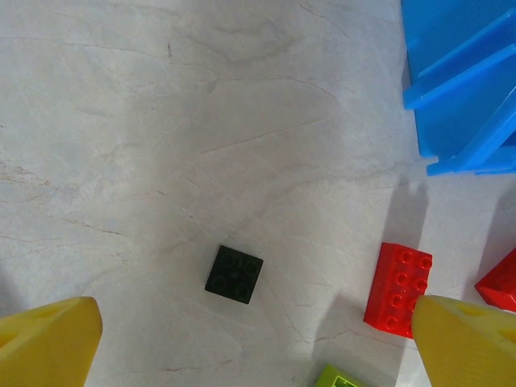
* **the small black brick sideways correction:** 13 millimetres to the left
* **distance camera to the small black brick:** 212 millimetres
